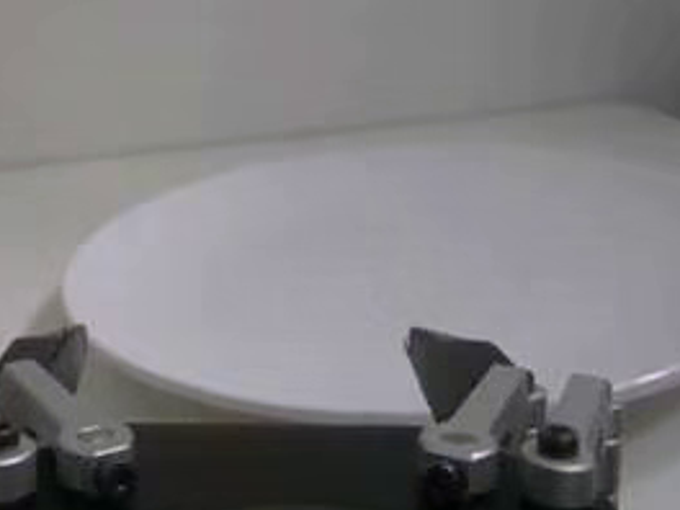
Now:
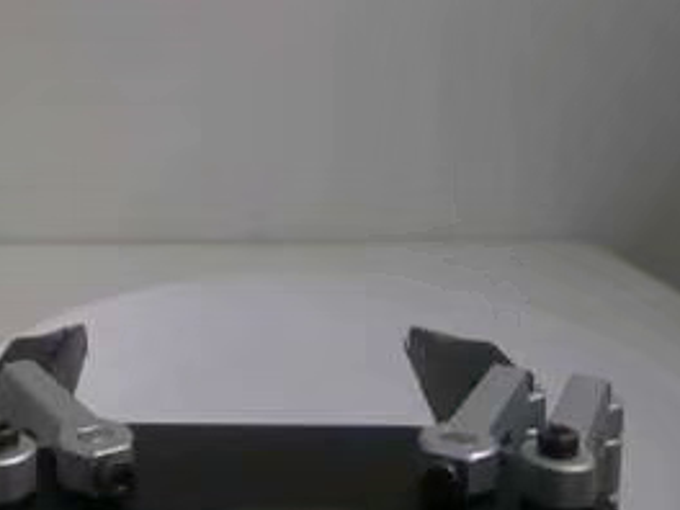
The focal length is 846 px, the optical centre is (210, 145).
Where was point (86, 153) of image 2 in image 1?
[133, 66]
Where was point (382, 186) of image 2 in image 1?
[422, 68]
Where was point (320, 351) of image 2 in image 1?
[387, 215]
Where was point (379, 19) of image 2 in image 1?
out of view
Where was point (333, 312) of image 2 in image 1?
[393, 181]
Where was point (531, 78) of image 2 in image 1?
out of view
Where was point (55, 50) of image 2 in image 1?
out of view
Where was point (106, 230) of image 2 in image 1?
[161, 139]
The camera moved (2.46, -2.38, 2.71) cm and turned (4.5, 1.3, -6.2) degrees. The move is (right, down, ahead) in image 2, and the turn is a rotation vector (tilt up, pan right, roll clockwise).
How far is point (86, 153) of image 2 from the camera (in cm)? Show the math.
Match in image 1: (133, 66)
Lens distortion: small
Without the rotation = (133, 66) rotated by (-4.5, -1.3, 6.2) degrees = (119, 124)
Shift in x = 119 − 86 = 33 px
Pixels from centre = 119 − 210 = -91 px
Depth = (focal length × move right − pixels from centre × move ahead) ÷ shift = (846 × 2.46 − (-91) × 2.71) ÷ 33 = (2081.16 − (-246.61)) ÷ 33 = 2327.77 ÷ 33 = 70.5 cm
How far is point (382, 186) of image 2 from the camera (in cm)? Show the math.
Match in image 1: (422, 68)
Lens distortion: small
Without the rotation = (422, 68) rotated by (-4.5, -1.3, 6.2) degrees = (405, 157)
Shift in y = 157 − 186 = -29 px
Pixels from centre = 157 − 145 = 12 px
Depth = (focal length × move down − pixels from centre × move ahead) ÷ shift = (846 × (-2.38) − 12 × 2.71) ÷ (-29) = (-2013.48 − 32.52) ÷ (-29) = -2046 ÷ (-29) = 70.6 cm
